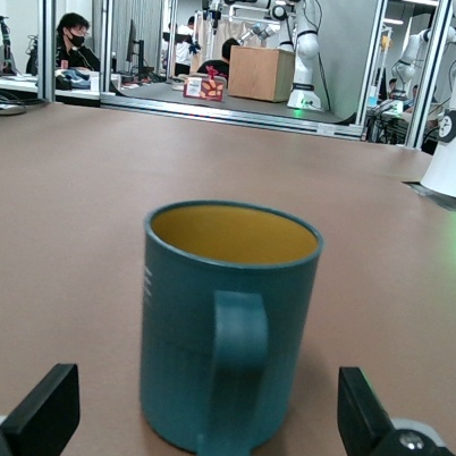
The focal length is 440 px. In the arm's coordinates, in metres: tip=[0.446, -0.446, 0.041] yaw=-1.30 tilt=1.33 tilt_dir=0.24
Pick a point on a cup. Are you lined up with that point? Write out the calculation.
Cup: pixel (230, 264)
Spot straight below the gripper: (210, 373)
Offset right in the image ≈ 0.003 m
Offset up in the image ≈ 0.012 m
Image right, in the arm's axes = (cos(yaw), sin(yaw)) = (cos(-1.30), sin(-1.30)) = (0.267, -0.964)
Image up, in the arm's axes = (-sin(yaw), cos(yaw)) = (0.964, 0.267)
Move = offset right × image right + offset up × image up = 0.003 × (0.267, -0.964) + 0.012 × (0.964, 0.267) = (0.012, 0.000) m
Goal = tip + move = (0.446, -0.446) + (0.012, 0.000) = (0.458, -0.446) m
Length of the move = √(0.012² + 0.000²) = 0.012 m
Lined up (within 0.02 m)? 0.012 < 0.02, so yes
